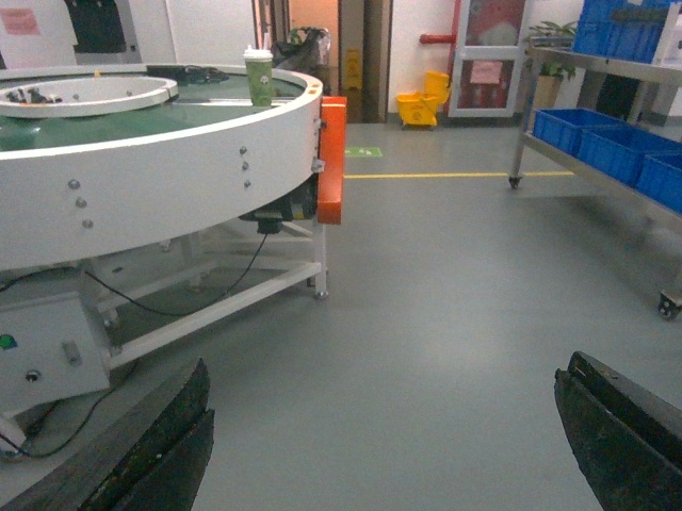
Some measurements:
camera depth of pixel 77,491 (metres) = 0.06
pixel 298,275/pixel 584,47 closer to camera = pixel 298,275
nearer item, pixel 103,237 vs pixel 208,320 = pixel 103,237
farther target (pixel 325,191, pixel 177,431) = pixel 325,191
3D dist pixel 103,237 to pixel 325,191 (metres) = 0.72
